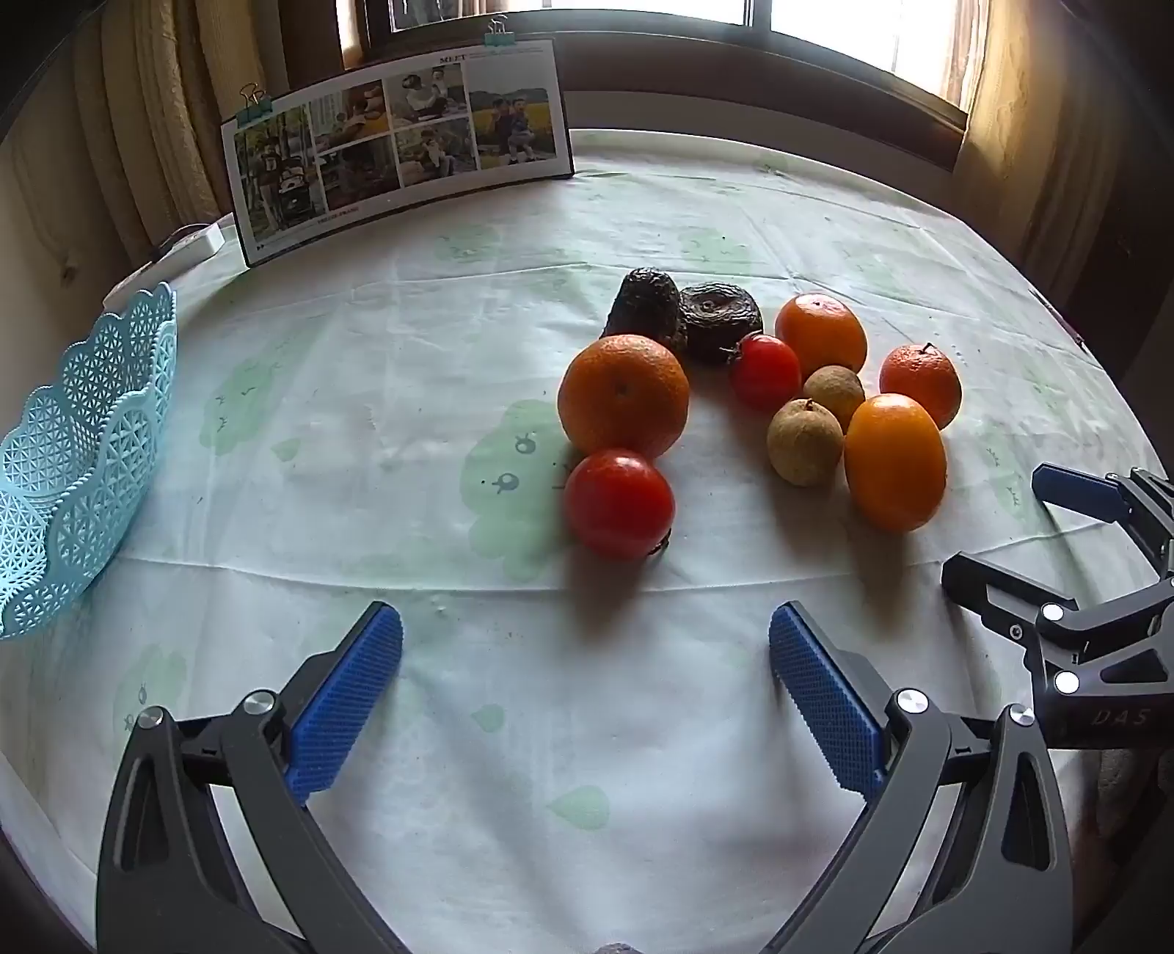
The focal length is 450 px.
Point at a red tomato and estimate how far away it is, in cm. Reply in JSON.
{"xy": [618, 503], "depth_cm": 10.9}
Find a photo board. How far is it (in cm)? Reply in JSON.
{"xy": [400, 140], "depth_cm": 26.3}
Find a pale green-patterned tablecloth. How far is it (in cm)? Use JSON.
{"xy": [367, 441], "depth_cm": 15.1}
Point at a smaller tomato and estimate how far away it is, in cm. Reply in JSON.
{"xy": [764, 371], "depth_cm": 14.6}
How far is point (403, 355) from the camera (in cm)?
17.9
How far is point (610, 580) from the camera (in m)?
0.121
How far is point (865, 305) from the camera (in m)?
0.211
